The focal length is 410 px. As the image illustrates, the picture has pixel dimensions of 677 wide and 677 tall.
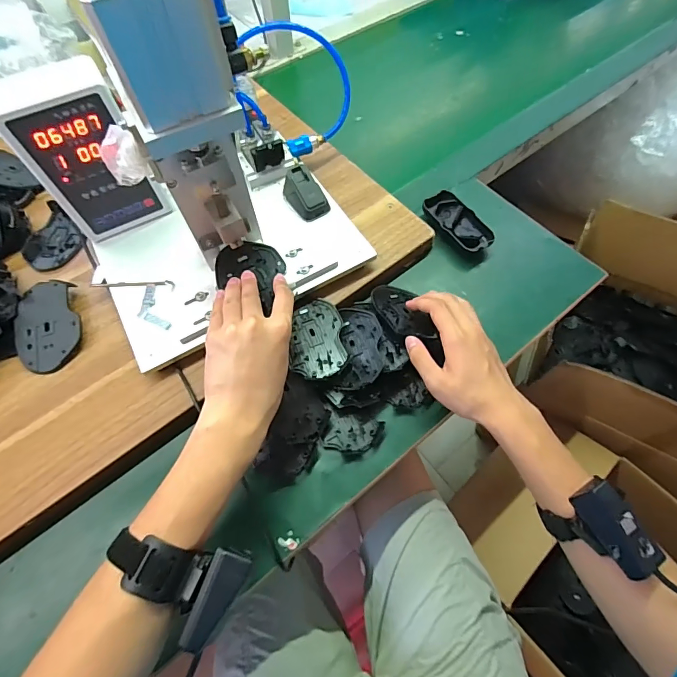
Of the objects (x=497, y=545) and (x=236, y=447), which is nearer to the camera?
(x=236, y=447)

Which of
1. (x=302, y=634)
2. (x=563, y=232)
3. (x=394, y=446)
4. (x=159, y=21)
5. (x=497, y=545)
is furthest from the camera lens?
(x=563, y=232)

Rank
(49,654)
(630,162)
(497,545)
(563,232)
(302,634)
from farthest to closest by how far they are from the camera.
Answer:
(563,232) → (630,162) → (497,545) → (302,634) → (49,654)

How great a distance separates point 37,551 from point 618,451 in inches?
37.28

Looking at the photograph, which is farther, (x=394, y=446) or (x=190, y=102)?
(x=394, y=446)

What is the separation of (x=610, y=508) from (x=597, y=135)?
1030 mm

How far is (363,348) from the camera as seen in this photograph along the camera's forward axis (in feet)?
1.561

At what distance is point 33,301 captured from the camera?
0.506 metres

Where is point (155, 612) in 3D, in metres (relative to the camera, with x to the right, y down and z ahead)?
(-0.129, 0.194, 0.310)

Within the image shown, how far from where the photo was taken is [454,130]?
69.9cm

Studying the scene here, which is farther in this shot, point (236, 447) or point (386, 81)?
point (386, 81)

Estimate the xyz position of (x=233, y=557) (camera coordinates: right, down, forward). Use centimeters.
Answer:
(-7.9, 16.5, 32.7)

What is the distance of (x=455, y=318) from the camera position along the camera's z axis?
1.423ft

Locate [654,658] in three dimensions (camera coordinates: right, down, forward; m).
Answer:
(0.259, 0.261, 0.345)

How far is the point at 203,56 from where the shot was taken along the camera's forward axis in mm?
249

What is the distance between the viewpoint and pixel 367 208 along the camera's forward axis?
56.9cm

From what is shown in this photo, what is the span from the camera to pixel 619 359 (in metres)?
0.848

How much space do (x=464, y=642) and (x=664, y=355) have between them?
740mm

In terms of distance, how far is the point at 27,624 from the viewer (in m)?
0.414

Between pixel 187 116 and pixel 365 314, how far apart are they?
11.63 inches

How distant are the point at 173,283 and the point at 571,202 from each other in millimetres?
1146

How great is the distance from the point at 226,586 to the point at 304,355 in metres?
0.226

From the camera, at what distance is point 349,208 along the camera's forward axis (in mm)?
570
